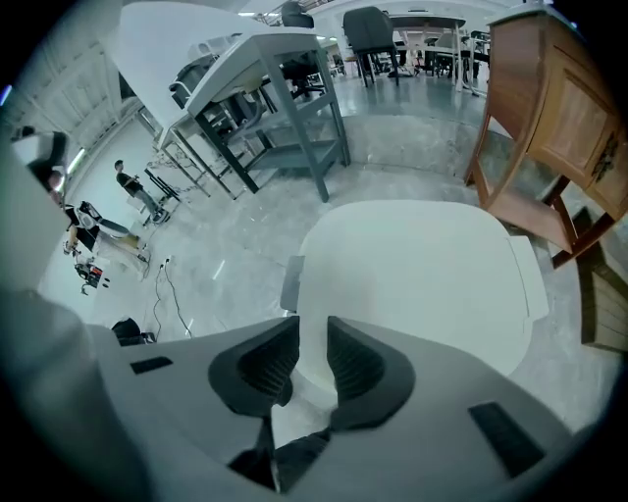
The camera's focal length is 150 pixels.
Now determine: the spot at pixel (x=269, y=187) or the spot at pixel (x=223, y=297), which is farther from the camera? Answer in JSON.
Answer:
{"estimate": "spot at pixel (x=269, y=187)"}
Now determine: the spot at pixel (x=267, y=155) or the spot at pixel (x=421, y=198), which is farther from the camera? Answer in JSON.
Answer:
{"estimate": "spot at pixel (x=267, y=155)"}
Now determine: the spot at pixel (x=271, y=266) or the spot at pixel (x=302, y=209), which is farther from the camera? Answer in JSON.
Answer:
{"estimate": "spot at pixel (x=302, y=209)"}
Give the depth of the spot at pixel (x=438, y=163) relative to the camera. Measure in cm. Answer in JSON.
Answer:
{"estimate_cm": 58.8}
